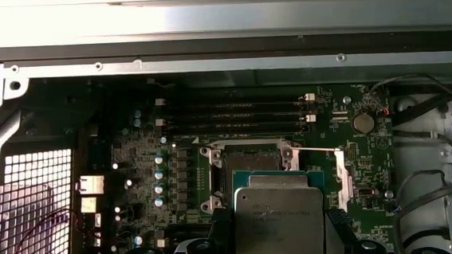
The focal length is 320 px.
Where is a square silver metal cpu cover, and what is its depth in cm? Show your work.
Pixel: (279, 212)
Edges: (235, 223), (323, 223)
Size in pixels = 323 − 235 = 88 px
Real size ≈ 4.0 cm
Depth = focal length × real size / size in pixels = 320 × 4.0 / 88 = 14.5 cm
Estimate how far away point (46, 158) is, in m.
0.255
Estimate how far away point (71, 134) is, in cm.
27.3
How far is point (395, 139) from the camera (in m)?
0.330
